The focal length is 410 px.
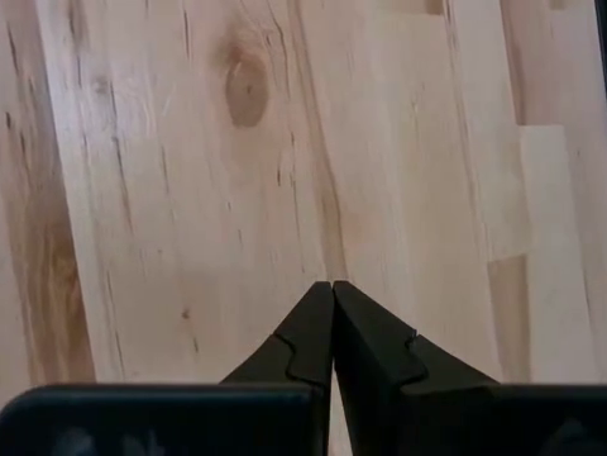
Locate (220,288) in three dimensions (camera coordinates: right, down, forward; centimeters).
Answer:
(-3.1, 2.2, 15.3)

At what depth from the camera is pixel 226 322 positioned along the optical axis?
0.154 metres

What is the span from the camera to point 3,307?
122 millimetres

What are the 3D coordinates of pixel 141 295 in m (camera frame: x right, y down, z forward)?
(-0.056, 0.023, 0.140)

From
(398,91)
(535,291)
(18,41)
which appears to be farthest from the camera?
(535,291)

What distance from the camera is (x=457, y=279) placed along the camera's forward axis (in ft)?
0.683

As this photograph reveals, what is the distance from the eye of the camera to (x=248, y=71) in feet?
0.530

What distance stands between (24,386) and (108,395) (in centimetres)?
11.9

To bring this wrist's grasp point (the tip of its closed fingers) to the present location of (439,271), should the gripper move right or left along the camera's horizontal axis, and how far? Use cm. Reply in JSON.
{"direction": "right", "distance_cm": 5.8}

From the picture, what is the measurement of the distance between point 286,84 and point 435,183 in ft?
0.291

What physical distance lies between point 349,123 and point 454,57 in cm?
7.8

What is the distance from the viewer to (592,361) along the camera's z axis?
25.9cm

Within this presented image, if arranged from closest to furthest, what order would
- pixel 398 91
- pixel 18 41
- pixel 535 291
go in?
pixel 18 41 → pixel 398 91 → pixel 535 291

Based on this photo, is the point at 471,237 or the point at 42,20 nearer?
the point at 42,20

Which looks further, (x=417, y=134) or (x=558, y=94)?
(x=558, y=94)

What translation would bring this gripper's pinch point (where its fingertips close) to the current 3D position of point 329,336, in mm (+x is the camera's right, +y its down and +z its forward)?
(-5, -1, -36)

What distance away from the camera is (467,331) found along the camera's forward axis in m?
0.210

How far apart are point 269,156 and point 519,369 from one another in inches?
7.20

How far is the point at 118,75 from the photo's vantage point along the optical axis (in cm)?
14.0

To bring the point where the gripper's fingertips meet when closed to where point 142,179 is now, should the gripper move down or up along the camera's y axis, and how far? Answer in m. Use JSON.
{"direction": "up", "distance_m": 0.037}

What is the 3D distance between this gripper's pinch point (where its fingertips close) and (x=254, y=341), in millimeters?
61

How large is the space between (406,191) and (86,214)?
136 millimetres

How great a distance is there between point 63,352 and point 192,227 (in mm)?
58

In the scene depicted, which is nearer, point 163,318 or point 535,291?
point 163,318

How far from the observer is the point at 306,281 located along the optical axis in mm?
169

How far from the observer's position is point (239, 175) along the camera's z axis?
15.8 centimetres

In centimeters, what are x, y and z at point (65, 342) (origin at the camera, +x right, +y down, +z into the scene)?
(-7.6, 3.7, 12.9)
